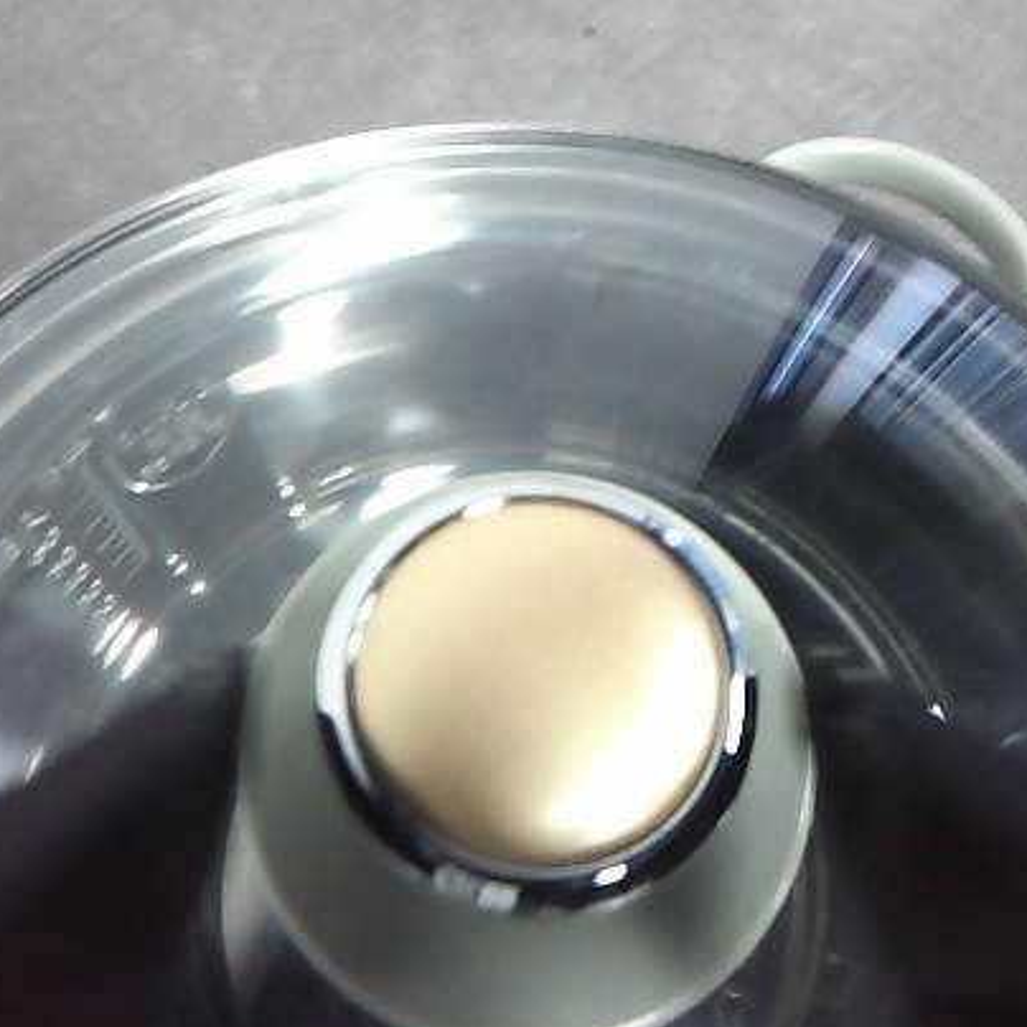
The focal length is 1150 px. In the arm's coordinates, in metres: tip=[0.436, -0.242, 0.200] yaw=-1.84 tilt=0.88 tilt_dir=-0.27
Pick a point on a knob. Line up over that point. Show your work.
Knob: pixel (542, 713)
Going straight down, the gripper lands at: (529, 679)
Gap right in the image ≈ 0.001 m
Gap up in the image ≈ -0.007 m
Image right, in the arm's axes = (cos(yaw), sin(yaw)) = (cos(-1.84), sin(-1.84)) = (-0.266, -0.964)
Image up, in the arm's axes = (-sin(yaw), cos(yaw)) = (0.964, -0.266)
Move = gap right × image right + gap up × image up = 0.001 × (-0.266, -0.964) + (-0.007) × (0.964, -0.266) = (-0.007, 0.001) m
New position = tip + move = (0.436, -0.242) + (-0.007, 0.001) = (0.429, -0.241) m
Length of the move = √((-0.007)² + 0.001²) = 0.007 m
Lined up already (within 0.02 m)? 0.007 < 0.02, so yes
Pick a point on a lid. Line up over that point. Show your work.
Lid: pixel (463, 344)
Going straight down, the gripper lands at: (529, 679)
Gap right in the image ≈ -0.012 m
Gap up in the image ≈ 0.083 m
Image right, in the arm's axes = (cos(yaw), sin(yaw)) = (cos(-1.84), sin(-1.84)) = (-0.266, -0.964)
Image up, in the arm's axes = (-sin(yaw), cos(yaw)) = (0.964, -0.266)
Move = gap right × image right + gap up × image up = -0.012 × (-0.266, -0.964) + 0.083 × (0.964, -0.266) = (0.083, -0.011) m
New position = tip + move = (0.436, -0.242) + (0.083, -0.011) = (0.519, -0.253) m
Length of the move = √(0.083² + (-0.011)²) = 0.084 m
Lined up already (within 0.02 m)? 0.084 ≥ 0.02, so no
